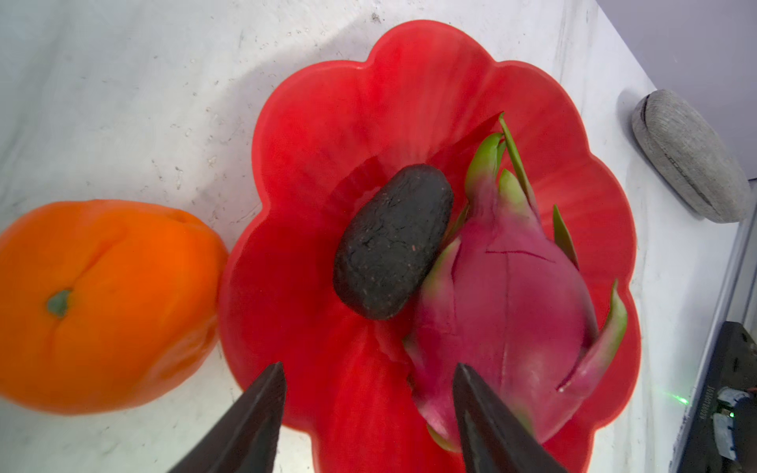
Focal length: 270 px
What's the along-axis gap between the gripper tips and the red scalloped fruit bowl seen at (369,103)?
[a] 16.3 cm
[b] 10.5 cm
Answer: b
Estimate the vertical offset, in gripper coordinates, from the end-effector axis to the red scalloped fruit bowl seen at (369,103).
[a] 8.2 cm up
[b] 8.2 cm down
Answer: a
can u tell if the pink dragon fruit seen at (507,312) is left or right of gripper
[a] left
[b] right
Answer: b
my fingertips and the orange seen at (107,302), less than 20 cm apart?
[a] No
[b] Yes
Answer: b
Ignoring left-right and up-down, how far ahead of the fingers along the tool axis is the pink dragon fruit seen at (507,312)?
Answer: 2.2 cm
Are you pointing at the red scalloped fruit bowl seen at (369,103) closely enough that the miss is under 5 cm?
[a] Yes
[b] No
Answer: b
